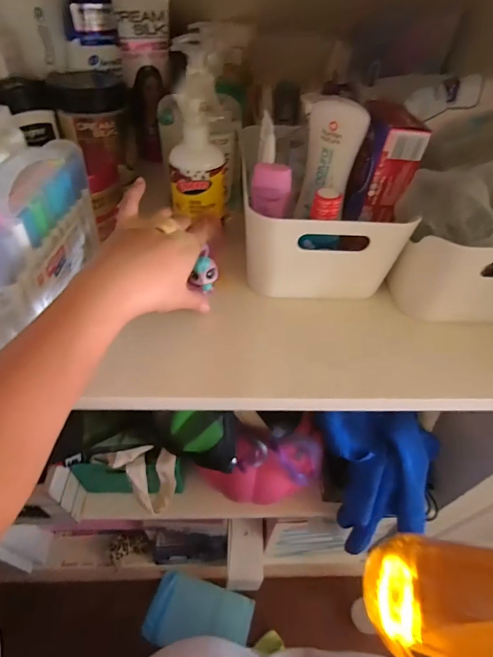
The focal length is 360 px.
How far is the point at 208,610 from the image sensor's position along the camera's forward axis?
80.4 centimetres

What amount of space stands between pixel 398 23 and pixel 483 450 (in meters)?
0.67

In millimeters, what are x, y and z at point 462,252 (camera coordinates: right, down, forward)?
(190, -67, 315)

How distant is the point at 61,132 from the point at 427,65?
1.877ft

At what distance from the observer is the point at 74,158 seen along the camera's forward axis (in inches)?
13.33

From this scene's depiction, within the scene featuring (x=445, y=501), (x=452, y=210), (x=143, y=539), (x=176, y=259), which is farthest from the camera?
(x=143, y=539)

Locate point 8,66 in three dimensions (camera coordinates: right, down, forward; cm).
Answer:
(-27.6, -30.5, 41.6)

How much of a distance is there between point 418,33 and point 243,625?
1179mm

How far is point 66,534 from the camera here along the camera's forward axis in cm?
82.0

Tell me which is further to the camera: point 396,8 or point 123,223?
point 396,8

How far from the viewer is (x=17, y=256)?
26.6cm

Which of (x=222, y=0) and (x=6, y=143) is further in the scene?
(x=222, y=0)

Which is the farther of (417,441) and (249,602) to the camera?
(249,602)

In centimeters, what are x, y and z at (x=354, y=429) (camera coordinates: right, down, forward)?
(13.7, 12.9, 45.4)

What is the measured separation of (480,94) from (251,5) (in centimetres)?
52.0

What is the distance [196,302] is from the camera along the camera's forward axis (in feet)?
1.08

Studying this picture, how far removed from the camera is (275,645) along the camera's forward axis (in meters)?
0.76

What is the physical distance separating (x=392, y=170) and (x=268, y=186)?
0.12 meters

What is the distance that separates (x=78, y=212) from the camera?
13.99 inches

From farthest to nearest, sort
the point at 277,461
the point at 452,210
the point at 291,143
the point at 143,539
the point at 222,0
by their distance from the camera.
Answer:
the point at 143,539 → the point at 222,0 → the point at 277,461 → the point at 291,143 → the point at 452,210

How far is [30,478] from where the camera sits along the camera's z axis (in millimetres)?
251

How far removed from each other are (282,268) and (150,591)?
848 millimetres

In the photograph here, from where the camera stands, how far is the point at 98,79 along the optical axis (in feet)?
1.59
